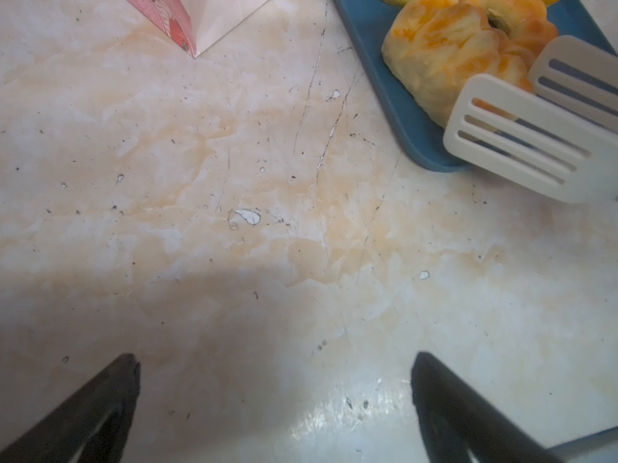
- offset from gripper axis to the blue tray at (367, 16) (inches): right by 3.3, up by 4.7
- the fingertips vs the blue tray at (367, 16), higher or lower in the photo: lower
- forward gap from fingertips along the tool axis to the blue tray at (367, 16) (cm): 22.9
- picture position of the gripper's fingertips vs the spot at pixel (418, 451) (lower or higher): higher
